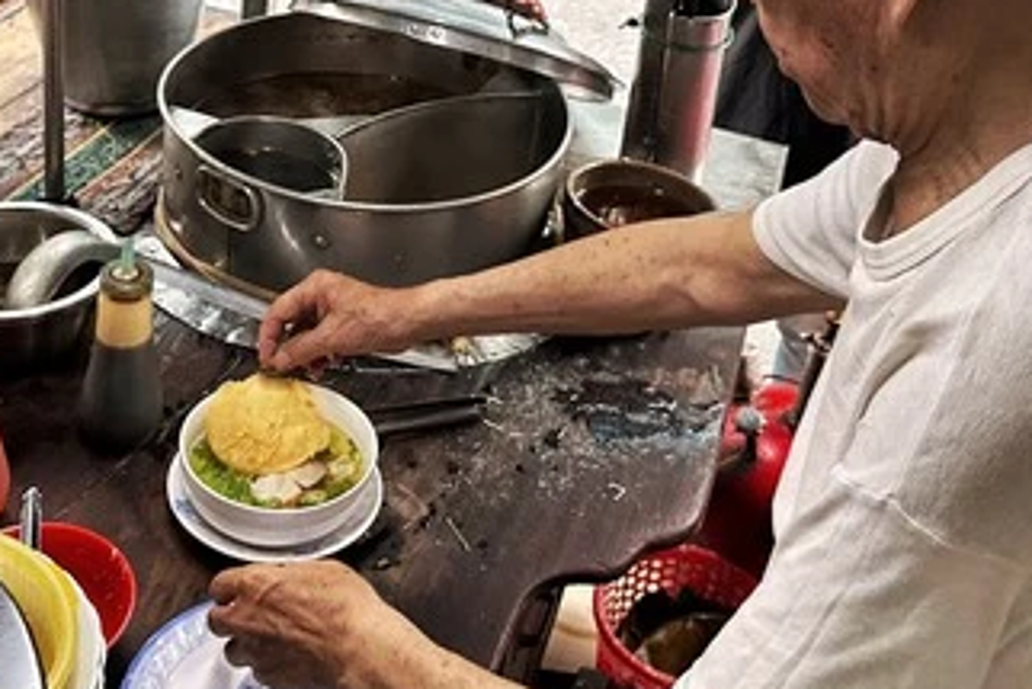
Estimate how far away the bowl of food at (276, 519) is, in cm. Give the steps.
Edge pixels: (175, 461), (379, 461)
True size across the line of sight ≈ 27.0 cm
Apparent size = 379 - 175 = 204 px
Focal length ≈ 1500 px
Distance from the camera = focal length × true size / apparent size = 1500 × 27.0 / 204 = 198.5 cm
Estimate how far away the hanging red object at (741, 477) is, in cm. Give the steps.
Edge pixels: (779, 380), (733, 563)
True size across the line of sight ≈ 33.0 cm
Apparent size = √((779 - 733)² + (563 - 380)²) = 189 px
Distance from the camera = focal length × true size / apparent size = 1500 × 33.0 / 189 = 261.9 cm
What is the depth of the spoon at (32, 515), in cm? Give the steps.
Edge pixels: (33, 486), (33, 549)
True size across the line of sight ≈ 7.4 cm
Apparent size = 549 - 486 = 63 px
Distance from the camera = focal length × true size / apparent size = 1500 × 7.4 / 63 = 176.2 cm
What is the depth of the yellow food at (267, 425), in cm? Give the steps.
Edge pixels: (203, 425), (332, 425)
True size across the line of sight ≈ 17.3 cm
Apparent size = 332 - 203 = 129 px
Distance from the camera = focal length × true size / apparent size = 1500 × 17.3 / 129 = 201.2 cm
